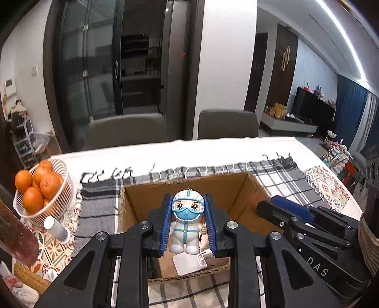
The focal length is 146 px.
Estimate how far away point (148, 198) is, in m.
0.237
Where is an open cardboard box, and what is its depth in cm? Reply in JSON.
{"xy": [142, 201], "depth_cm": 24.0}
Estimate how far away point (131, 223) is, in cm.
21.0
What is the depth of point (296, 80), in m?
2.122
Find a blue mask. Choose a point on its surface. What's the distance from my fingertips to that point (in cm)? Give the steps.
Where the fingertips would meet: at (187, 199), depth: about 13.1 cm
Blue mask: at (186, 214), depth: about 9.8 cm
Forward = object depth - fingertip depth = 9.8 - 13.1 = -3.3 cm
Right of the fingertips: about -0.1 cm
Down from the fingertips: about 0.3 cm
Distance = sqrt(forward^2 + right^2 + down^2) = sqrt((-3.3)^2 + (-0.1)^2 + 0.3^2) = 3.3 cm
